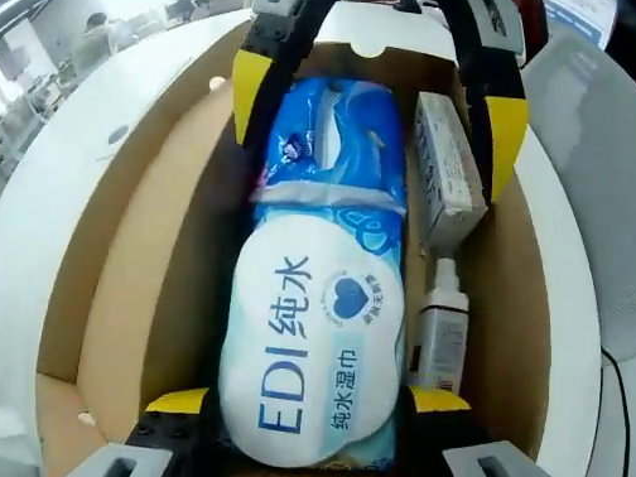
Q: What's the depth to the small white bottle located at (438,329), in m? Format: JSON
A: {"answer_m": 0.132}
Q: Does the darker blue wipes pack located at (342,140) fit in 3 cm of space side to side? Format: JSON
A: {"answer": false}
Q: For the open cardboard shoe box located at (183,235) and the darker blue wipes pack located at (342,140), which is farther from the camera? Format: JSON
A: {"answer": "darker blue wipes pack"}
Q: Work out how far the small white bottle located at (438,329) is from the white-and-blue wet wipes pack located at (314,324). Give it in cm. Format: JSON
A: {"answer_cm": 7.6}
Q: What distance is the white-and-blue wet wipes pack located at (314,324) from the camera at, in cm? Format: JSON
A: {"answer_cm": 10.5}
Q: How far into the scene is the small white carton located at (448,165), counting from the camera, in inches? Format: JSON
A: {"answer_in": 5.1}
